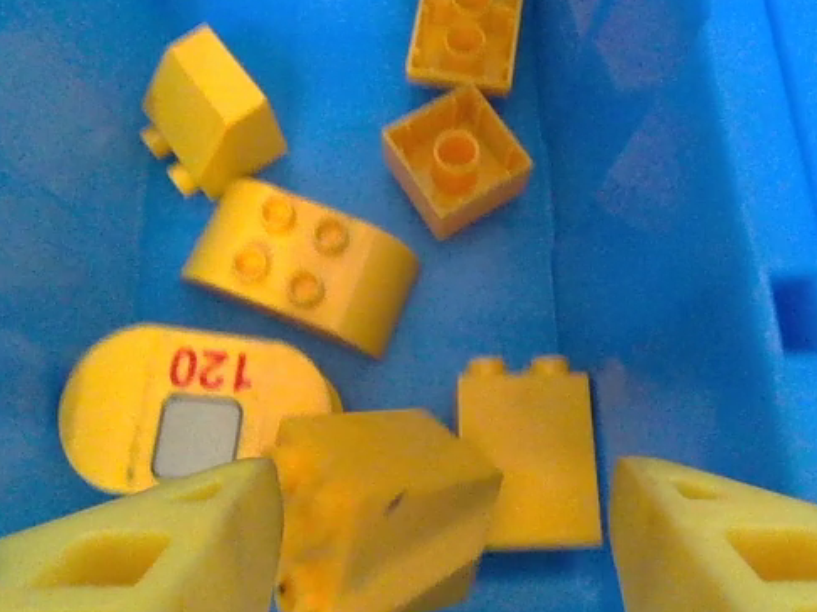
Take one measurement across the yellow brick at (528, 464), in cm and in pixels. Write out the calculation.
Actual span ~ 3.9 cm
Edge pixels: (521, 373), (536, 548)
Span in pixels = sqrt((536 - 521)**2 + (548 - 373)**2) = 176 px
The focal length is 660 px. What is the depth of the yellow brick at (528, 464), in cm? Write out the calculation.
Distance from the camera = focal length * actual span / span in pixels = 660 * 3.9 / 176 = 14.6 cm
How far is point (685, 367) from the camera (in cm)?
11.0
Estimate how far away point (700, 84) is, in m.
0.103
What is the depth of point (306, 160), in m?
0.210
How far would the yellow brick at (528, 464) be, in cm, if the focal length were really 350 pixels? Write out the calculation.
Distance from the camera = focal length * actual span / span in pixels = 350 * 3.9 / 176 = 7.8 cm
